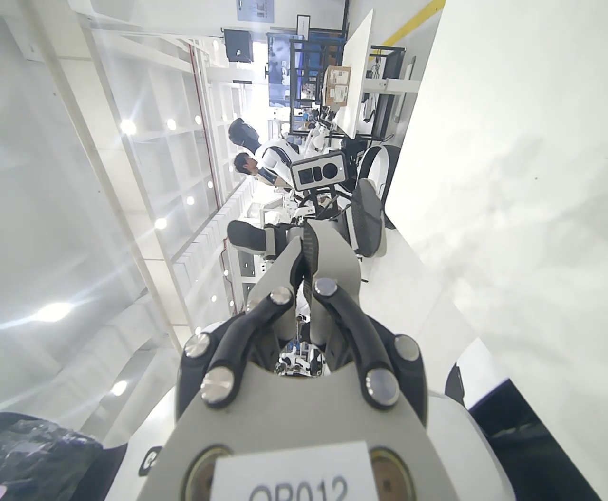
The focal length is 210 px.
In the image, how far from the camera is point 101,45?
2.771 m

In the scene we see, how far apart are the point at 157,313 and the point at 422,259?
16.690 ft

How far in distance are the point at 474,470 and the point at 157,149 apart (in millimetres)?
4942

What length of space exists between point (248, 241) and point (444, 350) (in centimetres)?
157.1

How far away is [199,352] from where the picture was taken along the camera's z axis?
68 millimetres

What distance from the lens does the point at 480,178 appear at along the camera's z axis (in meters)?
0.281

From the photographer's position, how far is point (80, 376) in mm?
2795

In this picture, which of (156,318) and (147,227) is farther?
(156,318)

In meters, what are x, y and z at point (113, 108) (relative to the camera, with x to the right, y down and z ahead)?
(-2.706, -1.678, 2.791)

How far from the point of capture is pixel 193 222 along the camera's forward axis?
15.458ft

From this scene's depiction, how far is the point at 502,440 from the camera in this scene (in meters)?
0.596

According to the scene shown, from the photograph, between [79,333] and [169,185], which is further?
[169,185]

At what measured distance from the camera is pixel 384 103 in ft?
6.406

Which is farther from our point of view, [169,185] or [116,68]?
[169,185]

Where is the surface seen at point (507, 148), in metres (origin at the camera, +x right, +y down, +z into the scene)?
(0.220, -0.101, 0.246)

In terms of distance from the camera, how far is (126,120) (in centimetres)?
318.1

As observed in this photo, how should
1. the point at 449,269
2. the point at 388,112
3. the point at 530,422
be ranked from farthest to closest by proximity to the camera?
the point at 388,112 > the point at 530,422 > the point at 449,269

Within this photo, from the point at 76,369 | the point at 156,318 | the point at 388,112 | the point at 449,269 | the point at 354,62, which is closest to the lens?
the point at 449,269

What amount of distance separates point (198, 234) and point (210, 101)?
2.903 metres

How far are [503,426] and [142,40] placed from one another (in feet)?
18.421

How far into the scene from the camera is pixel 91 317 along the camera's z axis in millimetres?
3008

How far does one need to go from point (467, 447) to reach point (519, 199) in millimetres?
390

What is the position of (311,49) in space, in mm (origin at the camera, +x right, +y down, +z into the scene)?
(-102, -3044, 3462)
